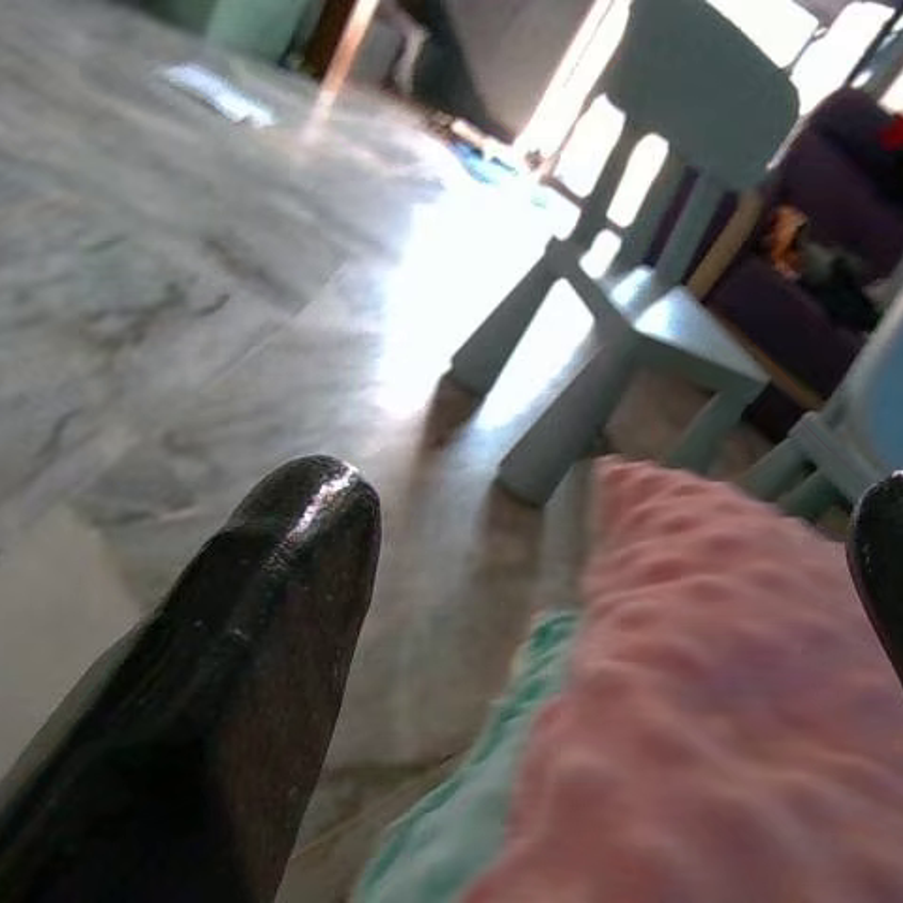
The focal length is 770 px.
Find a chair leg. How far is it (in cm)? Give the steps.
Pixel: (482, 356)
Edges: (462, 387), (547, 260)
Span in the image = √((547 - 462)² + (387 - 260)²) = 153 px
Real span ≈ 24.0 cm
Depth = focal length · real span / span in the image = 770 · 24.0 / 153 = 120.8 cm
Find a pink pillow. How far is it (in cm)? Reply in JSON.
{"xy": [725, 753], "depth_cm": 14.6}
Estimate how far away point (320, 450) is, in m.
0.90
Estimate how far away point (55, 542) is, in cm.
62.4
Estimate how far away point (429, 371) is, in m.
1.20
